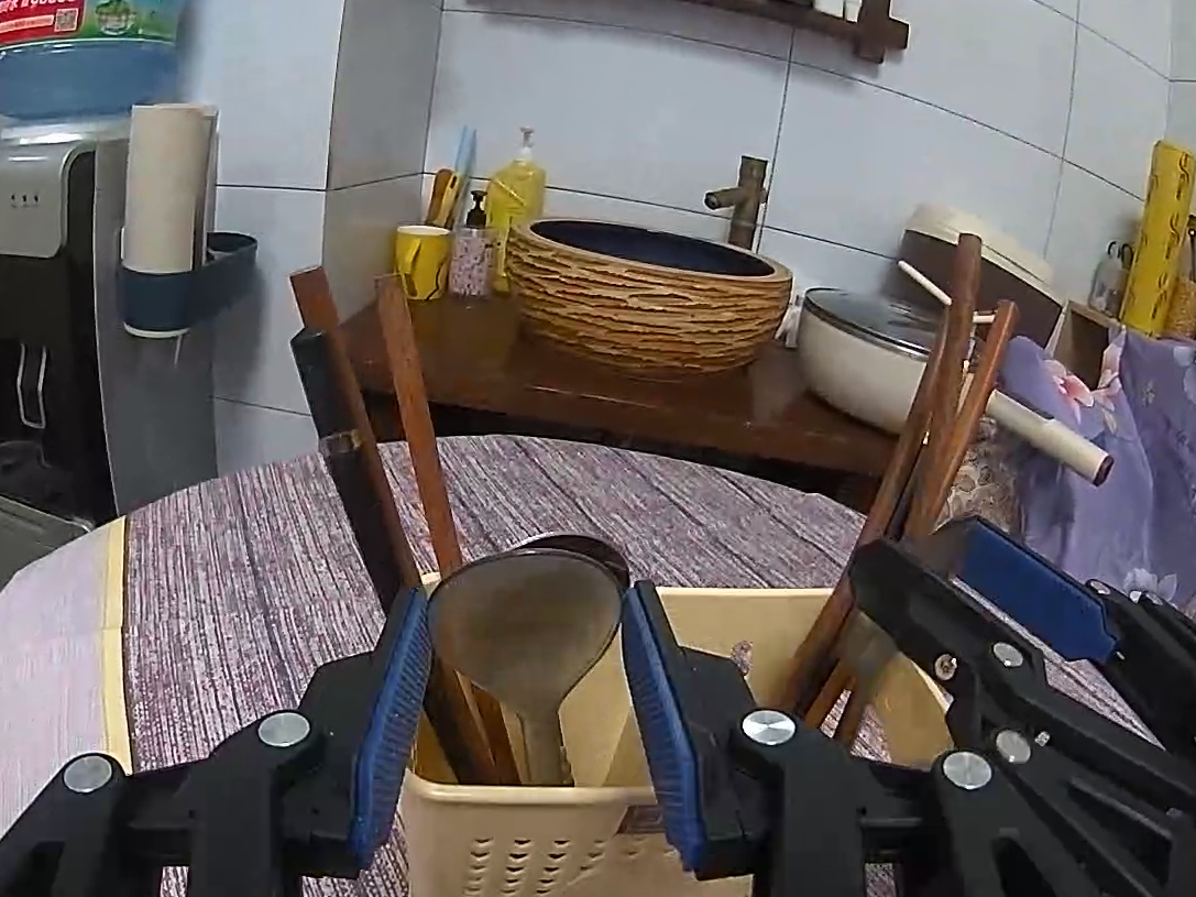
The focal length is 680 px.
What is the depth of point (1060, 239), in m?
0.97
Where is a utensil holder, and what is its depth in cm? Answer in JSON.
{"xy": [533, 889], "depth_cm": 13.9}
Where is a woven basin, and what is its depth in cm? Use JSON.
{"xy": [648, 303], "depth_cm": 72.2}
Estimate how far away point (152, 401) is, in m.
0.72
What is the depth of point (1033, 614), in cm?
13.3
